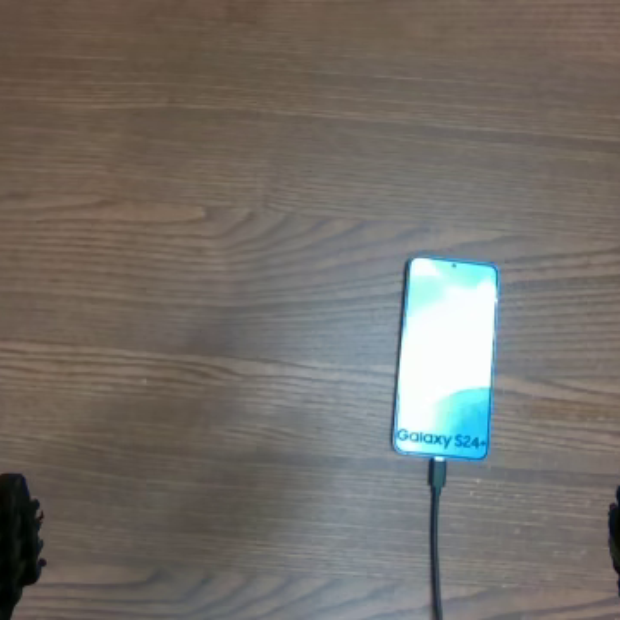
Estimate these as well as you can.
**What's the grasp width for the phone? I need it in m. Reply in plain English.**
The phone: about 0.076 m.

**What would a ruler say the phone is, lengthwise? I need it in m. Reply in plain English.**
I'd say 0.155 m.

